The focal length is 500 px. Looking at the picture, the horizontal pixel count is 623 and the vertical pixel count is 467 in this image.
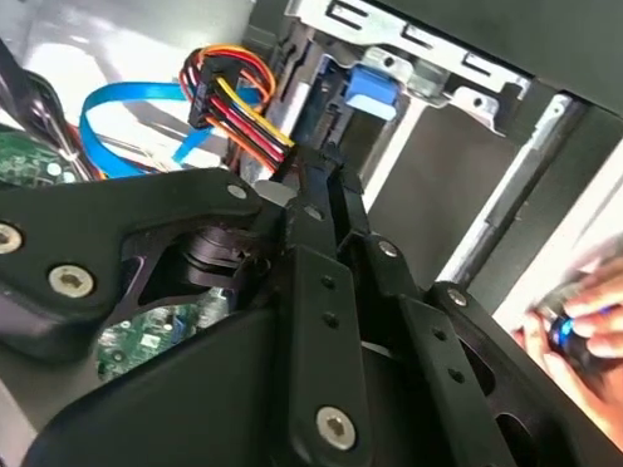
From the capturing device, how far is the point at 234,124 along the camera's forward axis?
0.157 m

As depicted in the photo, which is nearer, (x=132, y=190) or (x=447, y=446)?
(x=447, y=446)

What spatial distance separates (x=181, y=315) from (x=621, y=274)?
1.142 ft

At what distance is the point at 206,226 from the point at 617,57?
14.0 cm

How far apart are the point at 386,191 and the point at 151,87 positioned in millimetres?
174

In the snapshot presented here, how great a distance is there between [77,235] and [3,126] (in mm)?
280

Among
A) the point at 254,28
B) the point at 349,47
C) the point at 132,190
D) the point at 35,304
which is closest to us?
the point at 35,304

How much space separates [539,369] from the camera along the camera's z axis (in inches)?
4.21

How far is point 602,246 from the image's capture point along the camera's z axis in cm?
42.6

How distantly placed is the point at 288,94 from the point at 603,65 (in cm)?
10.6

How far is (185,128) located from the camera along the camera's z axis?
0.324 metres

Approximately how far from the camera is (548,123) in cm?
17.2

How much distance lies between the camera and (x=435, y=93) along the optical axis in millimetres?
175

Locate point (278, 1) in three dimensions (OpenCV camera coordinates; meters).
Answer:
(-0.010, -0.066, 0.139)

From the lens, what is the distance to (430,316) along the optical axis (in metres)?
0.099

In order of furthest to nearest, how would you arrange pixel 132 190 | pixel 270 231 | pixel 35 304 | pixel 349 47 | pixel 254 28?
pixel 349 47 → pixel 254 28 → pixel 270 231 → pixel 132 190 → pixel 35 304

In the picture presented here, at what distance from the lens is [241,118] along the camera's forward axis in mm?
156

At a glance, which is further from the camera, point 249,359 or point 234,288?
point 234,288

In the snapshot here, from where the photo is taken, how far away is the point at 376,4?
0.143 metres

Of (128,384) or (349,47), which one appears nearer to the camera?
(128,384)

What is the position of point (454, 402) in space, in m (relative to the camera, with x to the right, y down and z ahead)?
(0.022, 0.026, 0.078)

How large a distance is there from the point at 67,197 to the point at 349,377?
2.12 inches

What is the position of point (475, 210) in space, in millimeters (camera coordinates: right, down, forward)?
(65, -9, 200)
